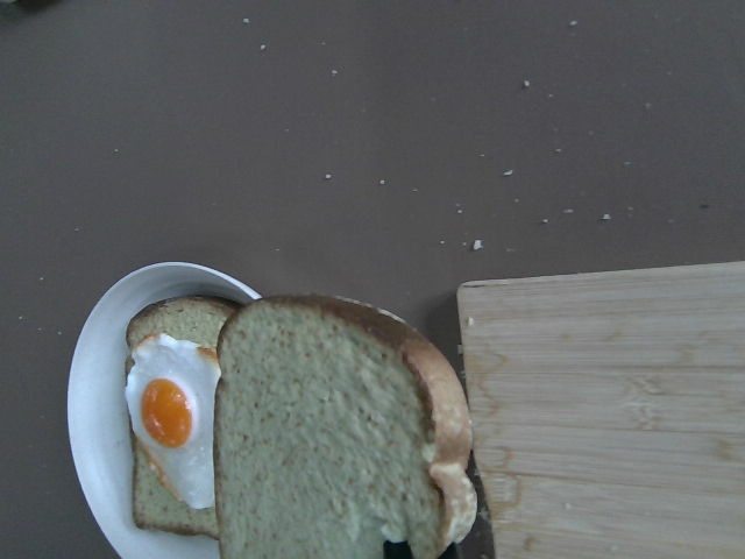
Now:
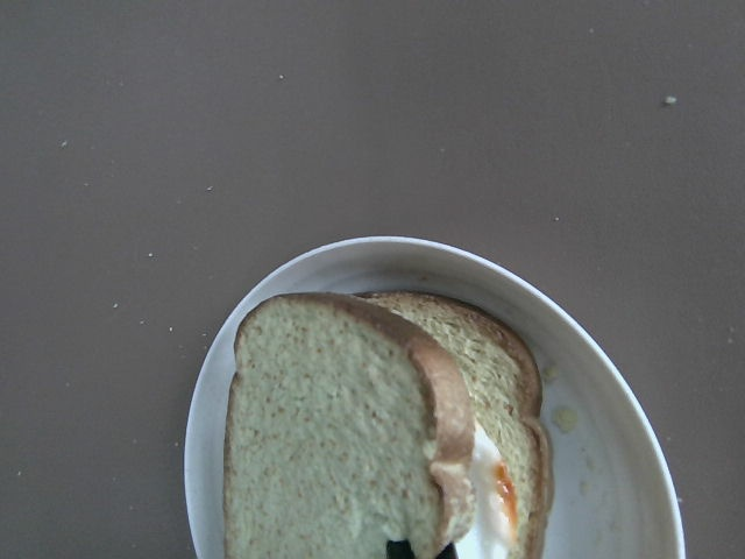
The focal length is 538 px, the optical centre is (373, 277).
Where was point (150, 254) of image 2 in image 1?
[41, 278]
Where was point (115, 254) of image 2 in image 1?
[17, 278]
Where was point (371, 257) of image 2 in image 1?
[169, 279]
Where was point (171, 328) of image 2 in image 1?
[59, 332]
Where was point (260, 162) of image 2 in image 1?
[108, 210]
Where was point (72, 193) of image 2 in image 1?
out of view
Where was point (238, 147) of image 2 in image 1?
[93, 199]
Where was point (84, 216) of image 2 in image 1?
out of view
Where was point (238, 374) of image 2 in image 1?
moved
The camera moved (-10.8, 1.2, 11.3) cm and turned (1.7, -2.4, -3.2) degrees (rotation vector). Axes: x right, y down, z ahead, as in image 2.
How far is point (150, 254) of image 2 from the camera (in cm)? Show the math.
In image 1: (41, 278)
Lens distortion: small
Without the rotation = (41, 278) rotated by (-1.7, 2.4, 3.2) degrees = (71, 276)
Disparity in x = 71 - 150 = -79 px
Pixels from centre = 71 - 373 = -302 px
Depth = (focal length * move right - pixels from centre * move ahead) / disparity = (538 * (-10.8) - (-302) * 11.3) / (-79) = (-5810.4 - (-3412.6)) / (-79) = -2397.8 / (-79) = 30.4 cm
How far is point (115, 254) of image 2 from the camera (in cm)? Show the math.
In image 1: (17, 278)
Lens distortion: small
Without the rotation = (17, 278) rotated by (-1.7, 2.4, 3.2) degrees = (49, 275)
Disparity in x = 49 - 115 = -66 px
Pixels from centre = 49 - 373 = -324 px
Depth = (focal length * move right - pixels from centre * move ahead) / disparity = (538 * (-10.8) - (-324) * 11.3) / (-66) = (-5810.4 - (-3661.2)) / (-66) = -2149.2 / (-66) = 32.6 cm
